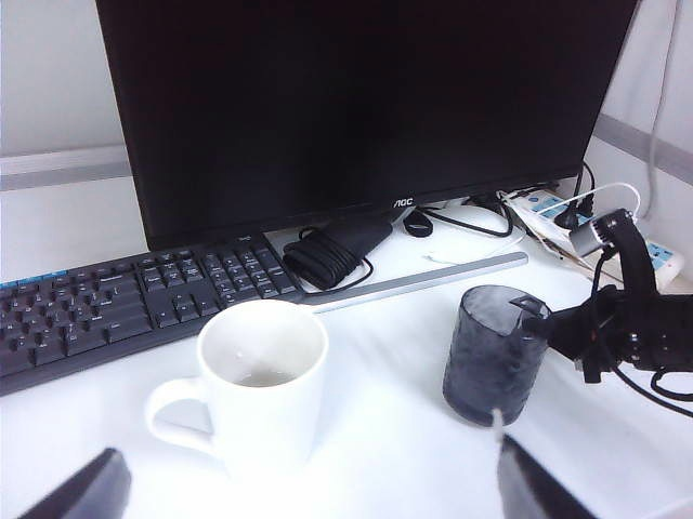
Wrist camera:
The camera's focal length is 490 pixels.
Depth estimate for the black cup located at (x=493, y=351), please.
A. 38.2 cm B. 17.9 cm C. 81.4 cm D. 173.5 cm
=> A
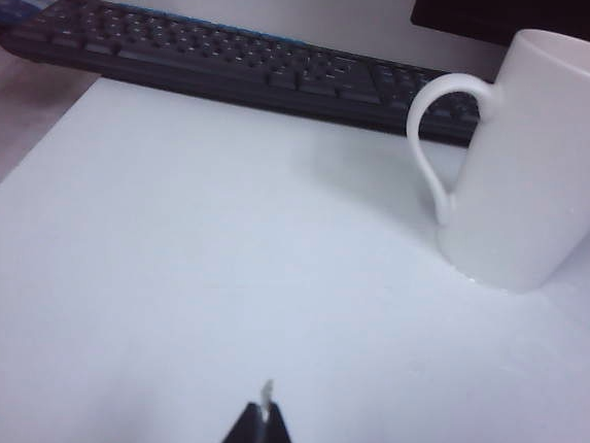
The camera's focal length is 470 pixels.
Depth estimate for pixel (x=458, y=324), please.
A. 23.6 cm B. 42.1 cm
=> A
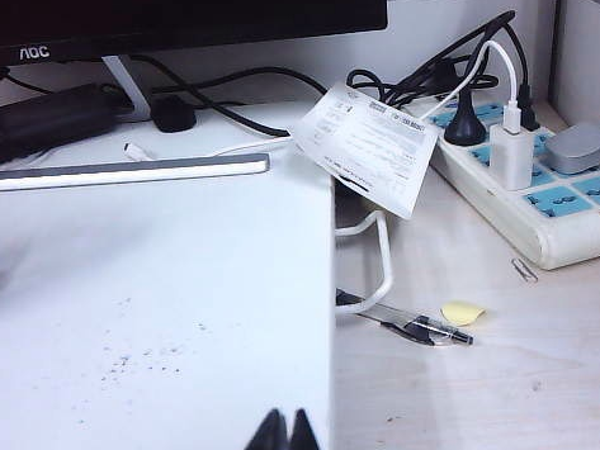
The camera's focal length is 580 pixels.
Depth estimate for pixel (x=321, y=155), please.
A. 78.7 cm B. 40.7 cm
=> B
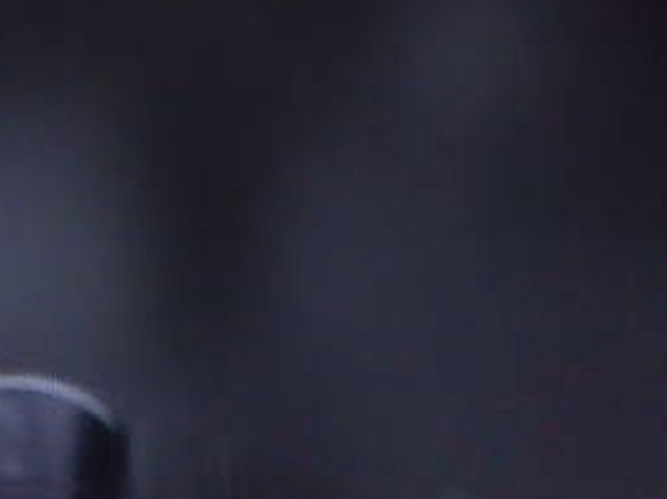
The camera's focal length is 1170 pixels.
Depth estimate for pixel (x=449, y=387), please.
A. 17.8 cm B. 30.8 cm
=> B
